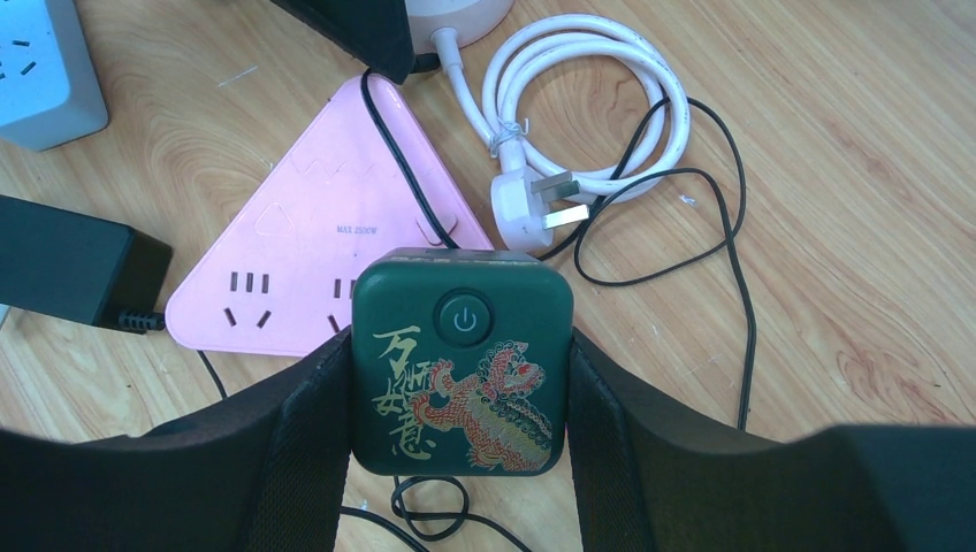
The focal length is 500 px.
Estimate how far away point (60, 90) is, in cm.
22.0
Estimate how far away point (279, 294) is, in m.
0.198
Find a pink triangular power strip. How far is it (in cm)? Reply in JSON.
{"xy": [330, 213], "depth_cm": 19.9}
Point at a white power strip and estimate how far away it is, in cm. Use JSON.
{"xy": [52, 102], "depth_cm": 21.9}
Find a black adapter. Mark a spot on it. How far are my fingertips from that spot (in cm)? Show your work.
Where the fingertips would meet: pixel (463, 338), depth ≈ 14.9 cm
Black adapter: pixel (83, 265), depth ≈ 20.0 cm
Forward = object depth - fingertip depth = 20.0 - 14.9 = 5.1 cm
Right of the fingertips ≈ -15.8 cm
Down from the fingertips ≈ -2.3 cm
Straight-line distance = sqrt(forward^2 + right^2 + down^2) = sqrt(5.1^2 + (-15.8)^2 + (-2.3)^2) = 16.8 cm
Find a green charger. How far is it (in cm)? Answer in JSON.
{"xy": [462, 313], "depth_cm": 12.2}
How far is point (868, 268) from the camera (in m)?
0.237
